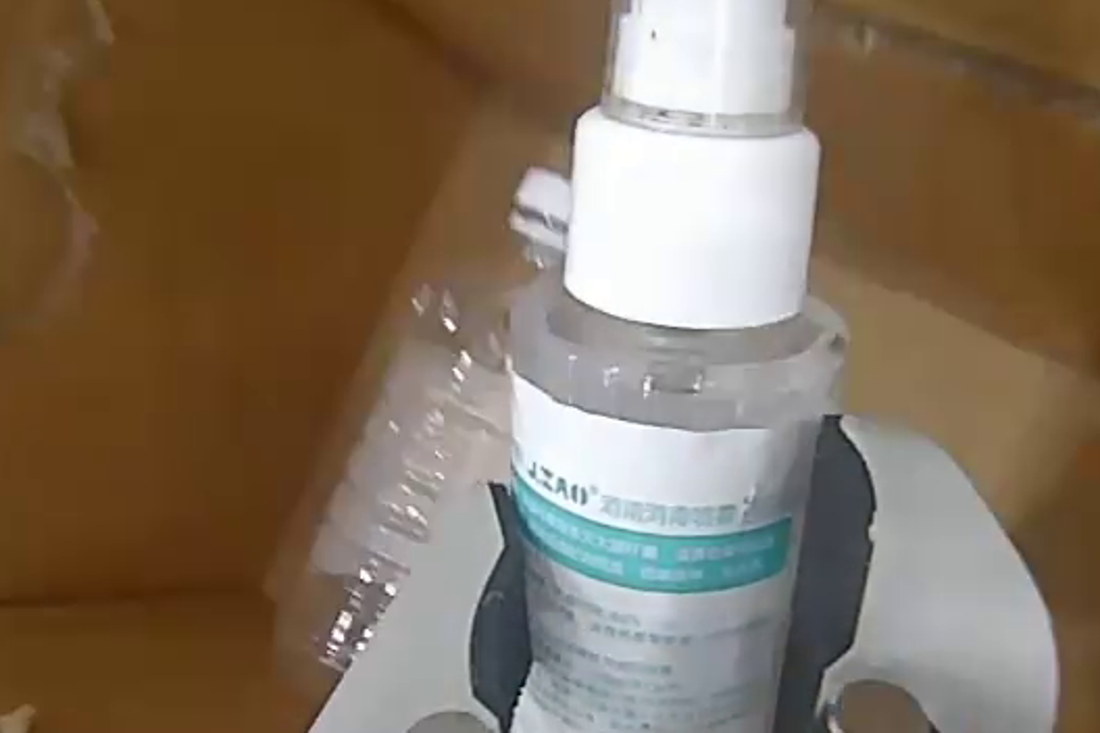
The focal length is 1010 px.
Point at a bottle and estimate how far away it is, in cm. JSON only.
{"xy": [678, 365], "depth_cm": 9.6}
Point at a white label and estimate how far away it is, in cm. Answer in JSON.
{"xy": [659, 571], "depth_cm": 10.5}
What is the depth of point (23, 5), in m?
0.232
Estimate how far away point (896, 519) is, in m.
0.100
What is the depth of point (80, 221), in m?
0.269
